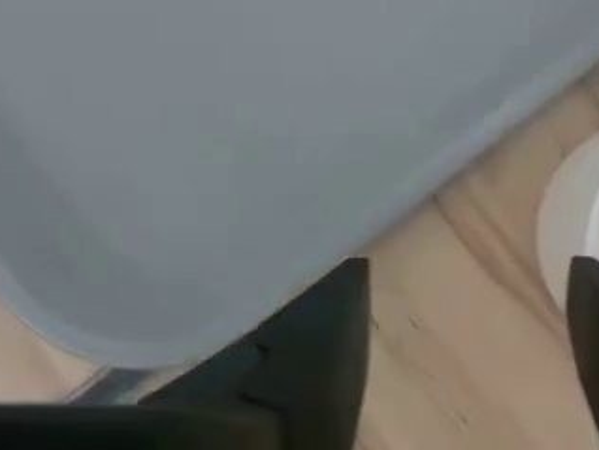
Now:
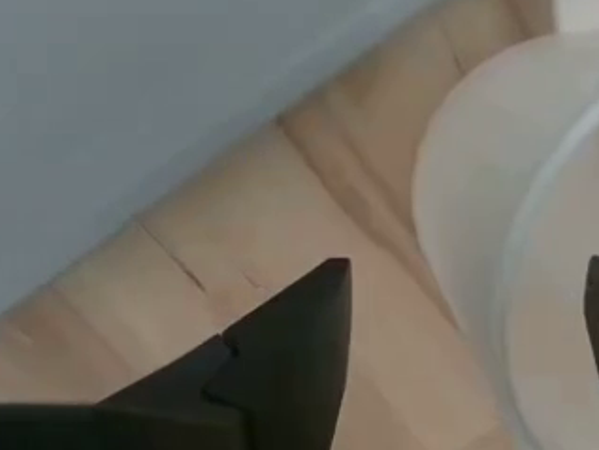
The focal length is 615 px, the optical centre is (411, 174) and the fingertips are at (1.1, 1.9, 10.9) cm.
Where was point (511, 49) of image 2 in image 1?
[598, 134]
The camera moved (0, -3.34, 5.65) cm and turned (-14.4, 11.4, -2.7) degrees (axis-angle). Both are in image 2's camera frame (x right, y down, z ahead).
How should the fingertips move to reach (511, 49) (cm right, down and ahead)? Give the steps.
In image 1: (598, 134)
Lens distortion: small
Without the rotation = (598, 134) rotated by (14.4, -11.4, 2.7) degrees = (481, -16)
Shift in y = -16 − 49 = -65 px
Pixels from centre = -16 − 174 = -190 px
Depth = (focal length × move down − pixels from centre × move ahead) ÷ shift = (615 × (-3.34) − (-190) × 5.65) ÷ (-65) = (-2054.1 − (-1073.5)) ÷ (-65) = -980.6 ÷ (-65) = 15.1 cm
Right of the camera = (x − centre x) × depth ÷ focal length = (511 − 411) × 15.1 ÷ 615 = 2.5 cm
Down from the camera = (y − centre y) × depth ÷ focal length = (49 − 174) × 15.1 ÷ 615 = -3.1 cm
From the fingertips = (right, down, depth) − fingertips = (2.5, -3.1, 15.1) − (1.1, 1.9, 10.9) = (1.4, -5.0, 4.2) cm
If I closed now, would that point be between the fingertips? no
